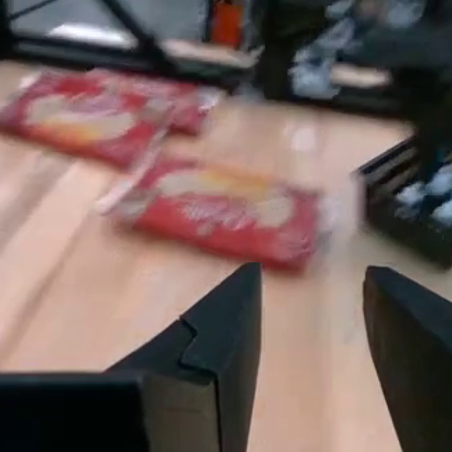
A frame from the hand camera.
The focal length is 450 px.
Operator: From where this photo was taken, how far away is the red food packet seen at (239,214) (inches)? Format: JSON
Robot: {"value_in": 14.3}
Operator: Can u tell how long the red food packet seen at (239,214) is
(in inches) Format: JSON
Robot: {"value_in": 6.3}
